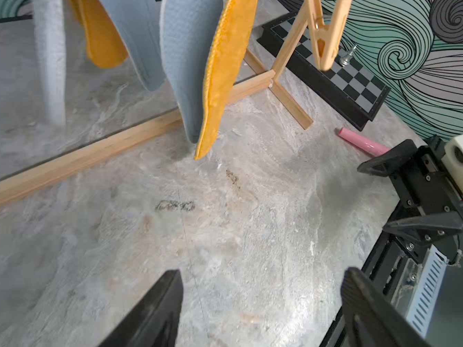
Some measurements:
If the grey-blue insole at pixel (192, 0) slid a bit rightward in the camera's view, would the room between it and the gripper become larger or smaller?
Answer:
smaller
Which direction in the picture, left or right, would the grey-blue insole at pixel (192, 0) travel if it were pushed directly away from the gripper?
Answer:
left
